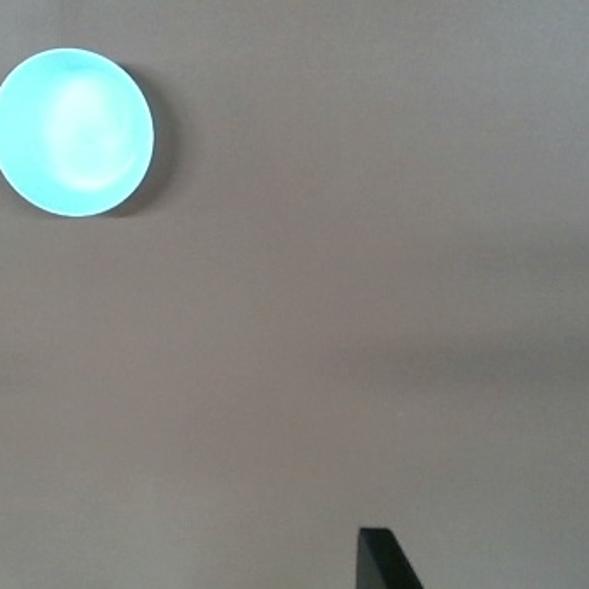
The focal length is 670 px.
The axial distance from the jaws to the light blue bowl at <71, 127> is 0.38 m.
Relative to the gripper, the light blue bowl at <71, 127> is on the left.
